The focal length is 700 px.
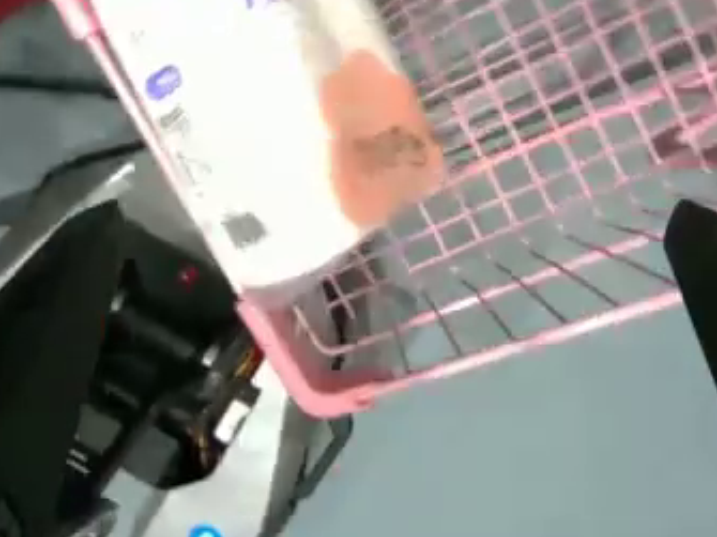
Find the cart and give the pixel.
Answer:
[576,326]

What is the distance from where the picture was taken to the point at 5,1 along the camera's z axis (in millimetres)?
991

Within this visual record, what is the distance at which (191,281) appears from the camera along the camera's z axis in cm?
91.3

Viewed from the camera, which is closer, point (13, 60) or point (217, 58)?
point (217, 58)

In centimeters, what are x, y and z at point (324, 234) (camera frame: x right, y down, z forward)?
(-1.6, -1.5, 32.4)

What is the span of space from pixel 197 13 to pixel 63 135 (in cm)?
83.5

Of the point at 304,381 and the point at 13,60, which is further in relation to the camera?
the point at 13,60

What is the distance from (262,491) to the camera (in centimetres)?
96.7

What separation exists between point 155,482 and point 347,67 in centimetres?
87.5

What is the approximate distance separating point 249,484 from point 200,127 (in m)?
0.736

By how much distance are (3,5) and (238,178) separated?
2.889 feet

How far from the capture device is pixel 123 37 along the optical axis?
338 mm

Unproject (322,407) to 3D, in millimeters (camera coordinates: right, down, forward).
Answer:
(-19, 74, 376)

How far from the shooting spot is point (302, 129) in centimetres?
32.5

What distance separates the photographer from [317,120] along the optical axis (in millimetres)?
329

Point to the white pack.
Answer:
(257, 80)

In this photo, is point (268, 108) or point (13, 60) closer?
point (268, 108)

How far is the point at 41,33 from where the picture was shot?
39.58 inches

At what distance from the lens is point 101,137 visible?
3.456ft
